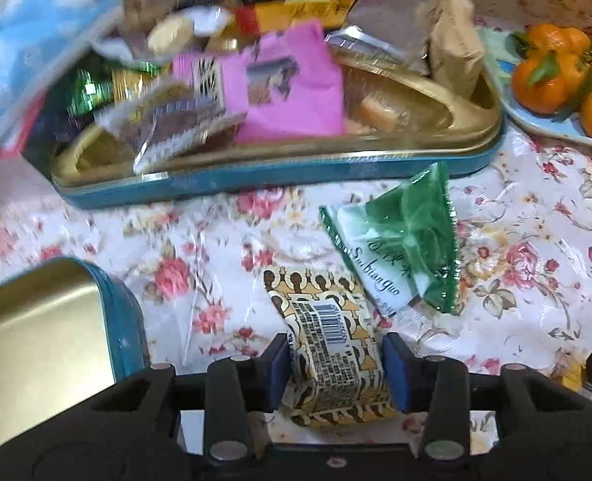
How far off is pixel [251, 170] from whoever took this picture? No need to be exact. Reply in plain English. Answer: From where the picture was taken, pixel [251, 170] is about 19 centimeters away.
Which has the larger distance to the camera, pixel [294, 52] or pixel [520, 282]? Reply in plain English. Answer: When pixel [294, 52] and pixel [520, 282] are compared by camera distance, the farther is pixel [294, 52].
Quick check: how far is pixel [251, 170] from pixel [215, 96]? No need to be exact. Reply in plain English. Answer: A straight line from pixel [251, 170] to pixel [215, 96] would be 5 centimeters long.
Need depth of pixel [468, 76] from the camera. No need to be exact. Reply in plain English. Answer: Pixel [468, 76] has a depth from the camera of 18 centimeters.
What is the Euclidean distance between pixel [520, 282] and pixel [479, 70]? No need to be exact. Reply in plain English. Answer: The direct distance between pixel [520, 282] and pixel [479, 70] works out to 12 centimeters.
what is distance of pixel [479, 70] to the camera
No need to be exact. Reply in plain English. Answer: The depth of pixel [479, 70] is 18 centimeters.
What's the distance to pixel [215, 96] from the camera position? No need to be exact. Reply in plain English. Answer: Along the camera's viewing axis, pixel [215, 96] is 19 centimeters out.
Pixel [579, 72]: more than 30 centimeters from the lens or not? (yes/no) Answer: no
